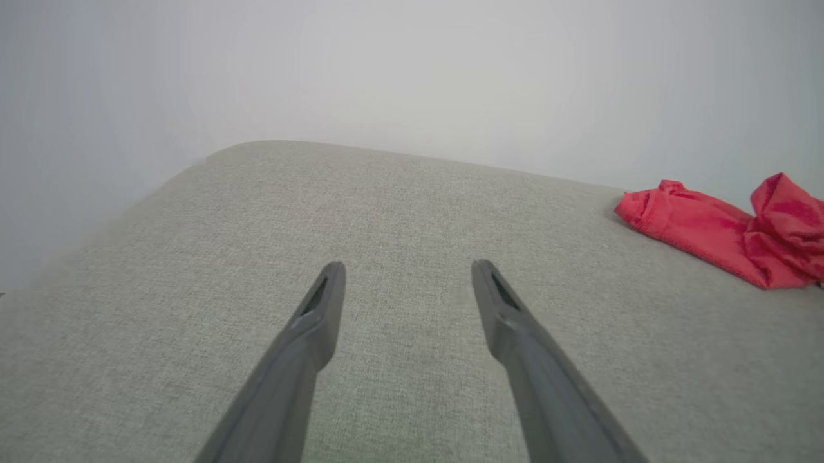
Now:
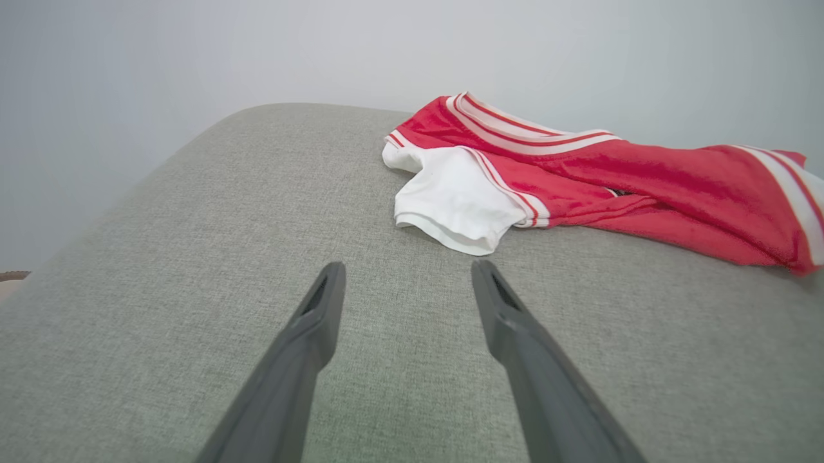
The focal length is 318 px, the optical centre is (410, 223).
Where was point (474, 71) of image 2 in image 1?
[452, 116]
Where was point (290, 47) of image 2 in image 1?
[283, 90]
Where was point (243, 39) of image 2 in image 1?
[239, 82]
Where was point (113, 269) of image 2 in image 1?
[90, 287]
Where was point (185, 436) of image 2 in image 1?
[138, 445]
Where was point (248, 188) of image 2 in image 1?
[228, 216]
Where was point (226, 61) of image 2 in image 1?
[222, 101]
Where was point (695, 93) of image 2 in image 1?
[656, 138]
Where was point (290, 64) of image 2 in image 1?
[282, 106]
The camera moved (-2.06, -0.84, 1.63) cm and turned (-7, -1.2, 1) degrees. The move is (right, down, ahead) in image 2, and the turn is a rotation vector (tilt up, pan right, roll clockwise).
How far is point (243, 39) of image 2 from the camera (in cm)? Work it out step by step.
In image 1: (239, 82)
Lens distortion: small
Corrected for the turn = (239, 82) rotated by (7, 1.2, -1) degrees = (234, 38)
Shift in x = 234 - 243 = -9 px, too small to triangulate
Estimated depth: about 47.6 cm
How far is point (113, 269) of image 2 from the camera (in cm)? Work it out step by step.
In image 1: (90, 287)
Lens distortion: too large to triangulate
Estimated depth: about 20.6 cm
